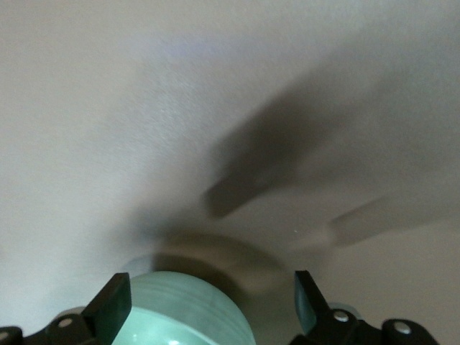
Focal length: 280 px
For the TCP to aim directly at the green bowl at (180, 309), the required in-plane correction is 2.0 centimetres left and 2.0 centimetres down.
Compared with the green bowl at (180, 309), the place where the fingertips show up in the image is higher.
